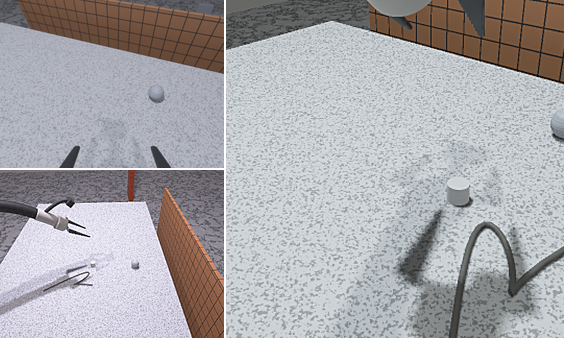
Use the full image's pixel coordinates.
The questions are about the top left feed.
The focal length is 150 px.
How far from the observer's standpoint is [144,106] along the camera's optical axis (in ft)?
1.280

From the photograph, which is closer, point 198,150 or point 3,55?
point 198,150

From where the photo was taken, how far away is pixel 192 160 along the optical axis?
30.3 cm

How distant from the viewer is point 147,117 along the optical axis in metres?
0.369

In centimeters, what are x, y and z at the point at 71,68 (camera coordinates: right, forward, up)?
(-13.1, 48.7, 5.0)

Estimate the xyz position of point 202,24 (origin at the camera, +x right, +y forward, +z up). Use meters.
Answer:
(0.309, 0.508, 0.202)

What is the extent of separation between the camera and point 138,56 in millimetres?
521

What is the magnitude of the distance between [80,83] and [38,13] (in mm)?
535

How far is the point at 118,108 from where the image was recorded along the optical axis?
0.388 m

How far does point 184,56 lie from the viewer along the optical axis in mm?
618

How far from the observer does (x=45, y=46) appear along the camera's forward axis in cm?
56.5

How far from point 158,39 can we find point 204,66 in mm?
222

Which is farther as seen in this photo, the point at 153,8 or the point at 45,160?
the point at 153,8

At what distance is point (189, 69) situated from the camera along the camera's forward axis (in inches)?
18.68

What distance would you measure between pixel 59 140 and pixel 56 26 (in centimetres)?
61.8

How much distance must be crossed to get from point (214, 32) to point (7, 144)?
0.681 metres

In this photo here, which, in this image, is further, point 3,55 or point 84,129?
point 3,55
